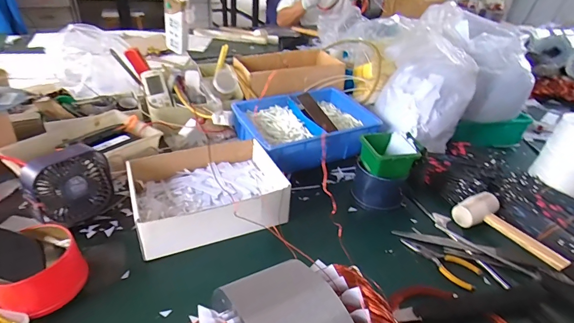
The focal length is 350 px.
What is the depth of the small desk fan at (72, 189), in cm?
55.8
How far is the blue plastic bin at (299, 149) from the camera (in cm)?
81.6
